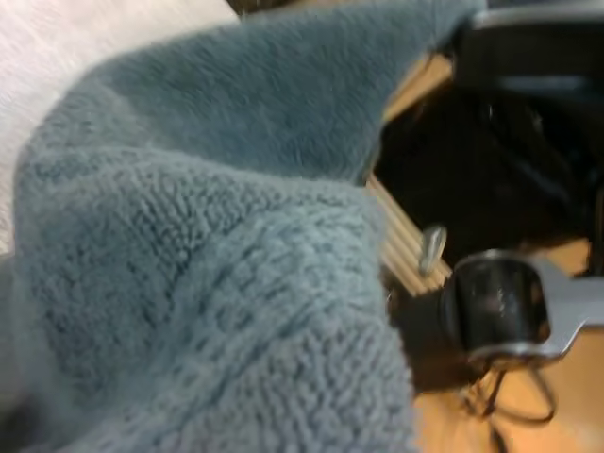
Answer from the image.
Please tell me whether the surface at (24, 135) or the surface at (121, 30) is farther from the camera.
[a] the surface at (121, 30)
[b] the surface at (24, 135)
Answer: a
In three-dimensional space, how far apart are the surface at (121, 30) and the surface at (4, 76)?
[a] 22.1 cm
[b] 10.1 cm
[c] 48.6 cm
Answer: b
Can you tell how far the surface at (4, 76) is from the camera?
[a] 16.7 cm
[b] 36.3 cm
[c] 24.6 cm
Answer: b
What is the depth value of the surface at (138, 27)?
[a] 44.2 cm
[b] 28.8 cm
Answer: a
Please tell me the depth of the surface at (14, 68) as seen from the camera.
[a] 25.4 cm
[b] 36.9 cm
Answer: b
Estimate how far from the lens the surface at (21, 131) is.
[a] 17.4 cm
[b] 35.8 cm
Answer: b
